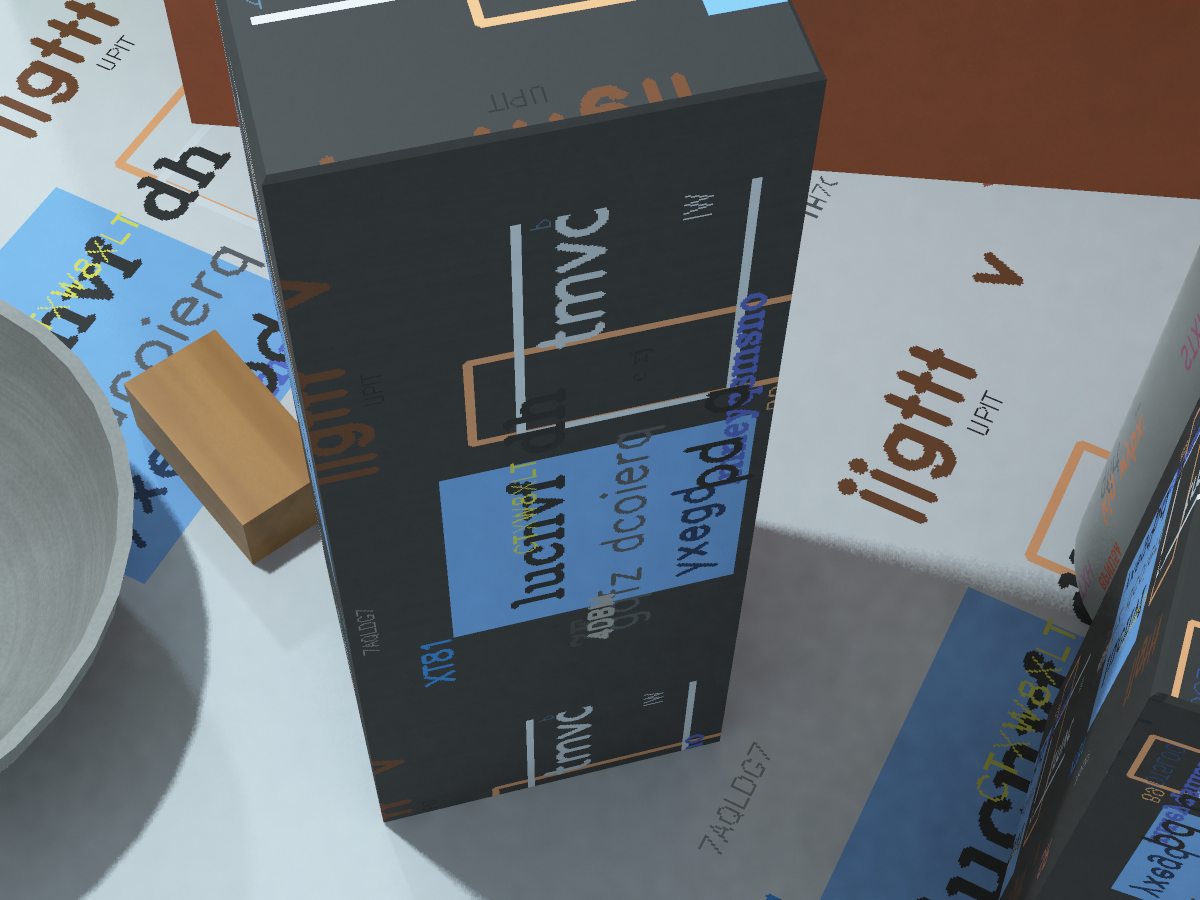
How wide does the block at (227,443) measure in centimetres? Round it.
3 cm
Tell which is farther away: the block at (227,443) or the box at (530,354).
the block
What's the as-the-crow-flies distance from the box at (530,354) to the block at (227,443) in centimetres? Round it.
16 cm
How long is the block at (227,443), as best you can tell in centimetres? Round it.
5 cm
